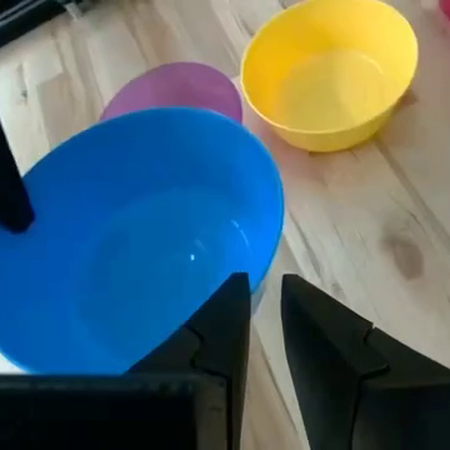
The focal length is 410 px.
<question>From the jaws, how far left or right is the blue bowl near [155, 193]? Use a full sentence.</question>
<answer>Measured left/right from the fingertips, the blue bowl near [155, 193] sits 4.7 cm to the left.</answer>
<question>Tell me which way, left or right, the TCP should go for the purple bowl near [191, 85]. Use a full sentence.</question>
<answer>The lateral correction needed for the purple bowl near [191, 85] is to the left.</answer>
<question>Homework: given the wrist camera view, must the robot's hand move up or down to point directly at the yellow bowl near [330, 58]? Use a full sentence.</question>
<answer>In my own camera frame, to point at the yellow bowl near [330, 58] I have to go up.</answer>
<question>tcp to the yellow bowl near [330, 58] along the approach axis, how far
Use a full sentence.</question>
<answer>The yellow bowl near [330, 58] lies ahead of the gripper tips, along the gripper axis, by 26.4 cm.</answer>
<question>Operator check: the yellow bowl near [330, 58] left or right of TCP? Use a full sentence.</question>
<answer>Compared with the jaws, the yellow bowl near [330, 58] is off to the right.</answer>
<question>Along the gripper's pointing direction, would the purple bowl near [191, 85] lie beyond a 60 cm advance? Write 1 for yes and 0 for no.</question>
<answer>0</answer>
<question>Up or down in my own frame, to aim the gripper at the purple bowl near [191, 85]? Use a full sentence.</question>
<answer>For pointing at the purple bowl near [191, 85], the required vertical shift in the gripper's own frame is up.</answer>
